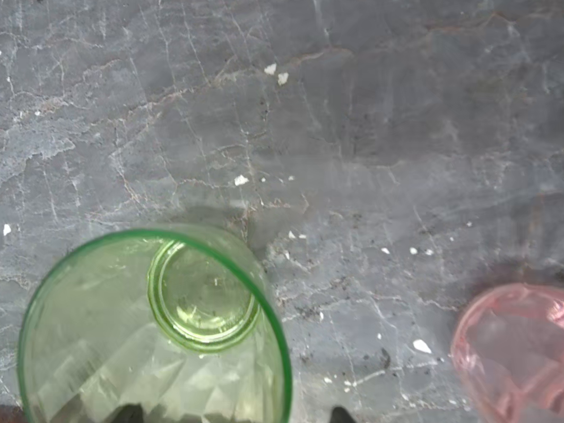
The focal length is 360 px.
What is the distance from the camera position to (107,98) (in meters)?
0.18

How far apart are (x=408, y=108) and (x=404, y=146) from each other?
0.02m

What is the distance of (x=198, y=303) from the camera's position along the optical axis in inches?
7.47

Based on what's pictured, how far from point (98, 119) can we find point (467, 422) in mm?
244

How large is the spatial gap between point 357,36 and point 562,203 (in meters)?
0.12

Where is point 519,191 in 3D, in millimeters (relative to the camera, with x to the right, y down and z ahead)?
(111, -9, 188)

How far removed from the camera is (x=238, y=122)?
18.2 centimetres

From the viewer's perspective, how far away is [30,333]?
9.9cm

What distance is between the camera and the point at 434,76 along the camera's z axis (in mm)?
183

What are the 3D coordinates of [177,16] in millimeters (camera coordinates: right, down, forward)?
(-54, -93, 177)

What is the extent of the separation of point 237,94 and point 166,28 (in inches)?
1.91

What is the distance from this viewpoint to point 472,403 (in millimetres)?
194

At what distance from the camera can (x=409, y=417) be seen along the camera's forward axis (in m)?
0.20

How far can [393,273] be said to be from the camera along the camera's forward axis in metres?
0.19

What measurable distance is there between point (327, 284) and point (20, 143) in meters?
0.18

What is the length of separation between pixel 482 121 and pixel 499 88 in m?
0.02

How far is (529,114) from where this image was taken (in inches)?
7.30

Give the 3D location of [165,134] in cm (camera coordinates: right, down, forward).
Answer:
(-6.3, -3.8, 18.2)
